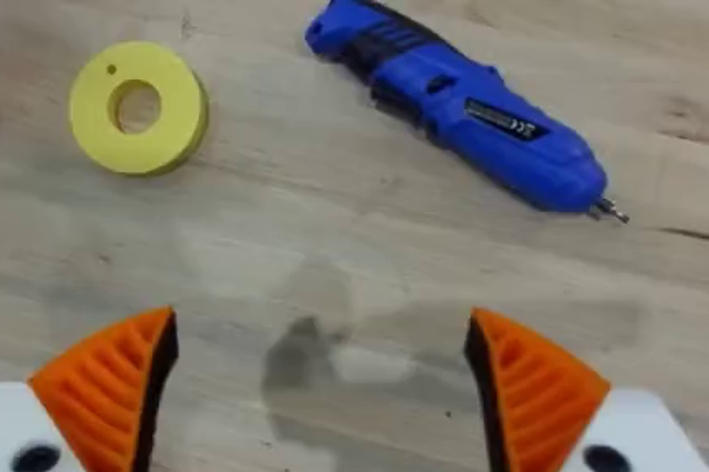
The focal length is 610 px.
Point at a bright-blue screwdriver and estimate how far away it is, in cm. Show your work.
Position in the image: (456, 101)
Opposite edges: (450, 149), (499, 75)
Span in the image = √((499 - 450)² + (149 - 75)²) = 89 px
Actual span ≈ 5.3 cm
Depth = focal length · actual span / span in the image = 610 · 5.3 / 89 = 36.3 cm
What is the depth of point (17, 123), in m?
0.425
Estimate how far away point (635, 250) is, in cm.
39.3
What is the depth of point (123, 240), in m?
0.417
